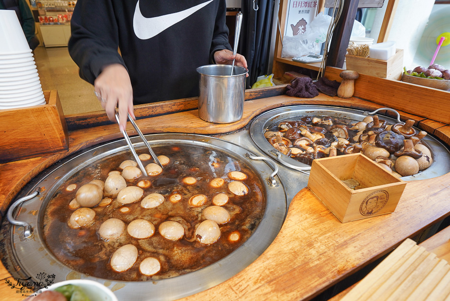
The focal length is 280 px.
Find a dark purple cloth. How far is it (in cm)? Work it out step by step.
Pixel: (302, 88)
Opposite edges: (286, 87), (317, 89)
Size in pixels = √((317 - 286)² + (89 - 87)²) = 31 px
True size ≈ 11.5 cm
Depth = focal length × true size / size in pixels = 280 × 11.5 / 31 = 103.9 cm
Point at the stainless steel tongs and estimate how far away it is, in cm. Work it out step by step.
Pixel: (129, 141)
Opposite edges: (95, 91), (161, 167)
Size in pixels = √((161 - 95)² + (167 - 91)²) = 101 px
True size ≈ 23.1 cm
Depth = focal length × true size / size in pixels = 280 × 23.1 / 101 = 64.0 cm
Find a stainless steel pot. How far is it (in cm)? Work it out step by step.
Pixel: (221, 93)
Opposite edges: (219, 123), (222, 65)
Size in pixels = √((222 - 219)² + (123 - 65)²) = 58 px
True size ≈ 16.3 cm
Depth = focal length × true size / size in pixels = 280 × 16.3 / 58 = 78.7 cm
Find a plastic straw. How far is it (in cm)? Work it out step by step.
Pixel: (437, 50)
Opposite edges: (430, 65), (443, 36)
Size in pixels = √((443 - 430)² + (65 - 36)²) = 32 px
True size ≈ 11.6 cm
Depth = focal length × true size / size in pixels = 280 × 11.6 / 32 = 101.5 cm
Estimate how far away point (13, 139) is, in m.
0.62
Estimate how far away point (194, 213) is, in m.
0.57
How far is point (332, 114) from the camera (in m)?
1.02
